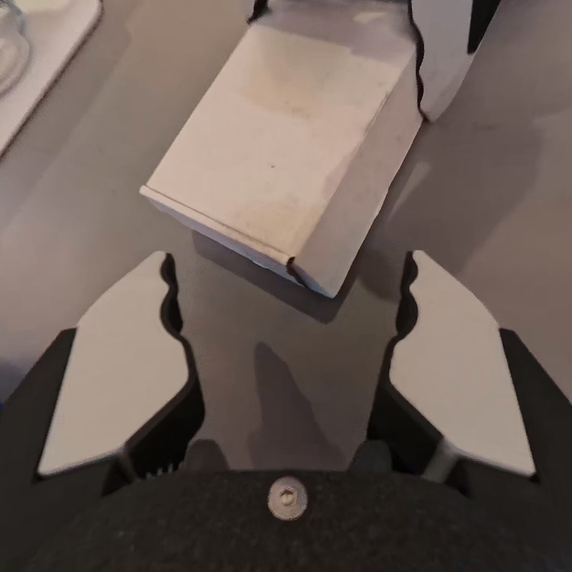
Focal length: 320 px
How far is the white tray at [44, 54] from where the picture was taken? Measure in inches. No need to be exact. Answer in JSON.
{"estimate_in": 13}

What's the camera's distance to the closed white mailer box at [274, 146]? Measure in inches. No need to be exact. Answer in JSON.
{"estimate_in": 7}

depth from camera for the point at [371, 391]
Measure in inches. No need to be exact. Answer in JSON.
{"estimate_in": 7}

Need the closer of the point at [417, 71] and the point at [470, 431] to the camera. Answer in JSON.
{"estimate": "point at [470, 431]"}

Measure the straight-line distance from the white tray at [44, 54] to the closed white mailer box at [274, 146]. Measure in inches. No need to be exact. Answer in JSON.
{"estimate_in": 13}

